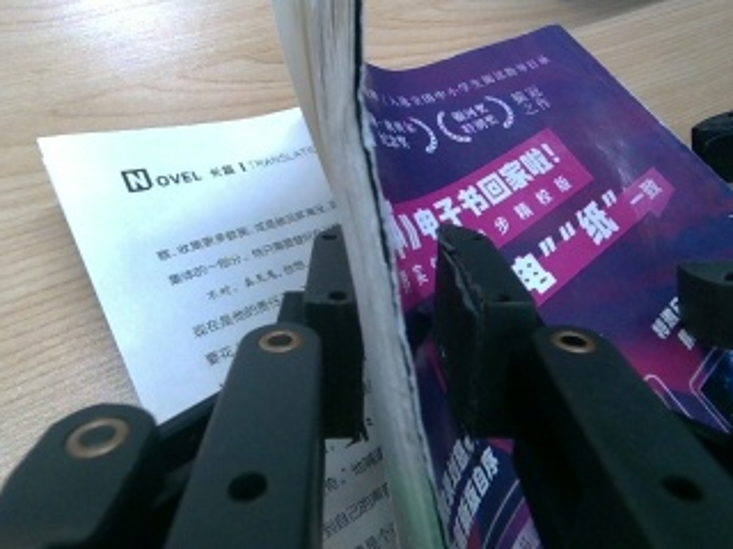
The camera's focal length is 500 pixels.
Estimate the real-world distance between the purple cover at (569, 195) and the spot at (621, 305). (in cm) Leave out the unit.
4

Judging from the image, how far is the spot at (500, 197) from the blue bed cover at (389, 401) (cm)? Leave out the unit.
not in this picture

